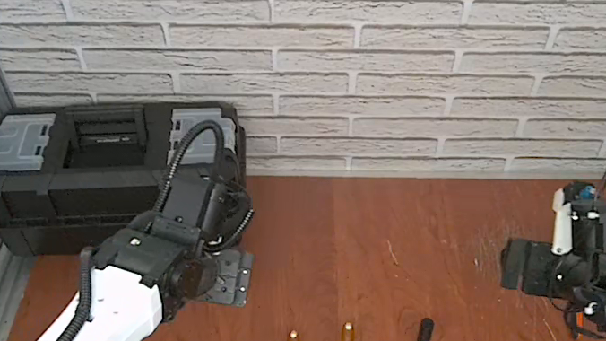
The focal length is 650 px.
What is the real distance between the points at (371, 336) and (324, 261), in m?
0.158
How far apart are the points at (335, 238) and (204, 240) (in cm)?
50.5
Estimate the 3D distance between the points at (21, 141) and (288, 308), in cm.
49.7
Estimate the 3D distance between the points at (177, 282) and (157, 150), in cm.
48.2
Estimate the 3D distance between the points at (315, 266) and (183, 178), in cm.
48.1
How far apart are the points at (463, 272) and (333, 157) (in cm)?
33.1
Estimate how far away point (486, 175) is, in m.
1.261
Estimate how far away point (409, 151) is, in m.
1.235
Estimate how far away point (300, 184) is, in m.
1.243
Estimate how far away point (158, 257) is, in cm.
58.1
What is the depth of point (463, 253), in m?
1.121
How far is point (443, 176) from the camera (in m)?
1.248
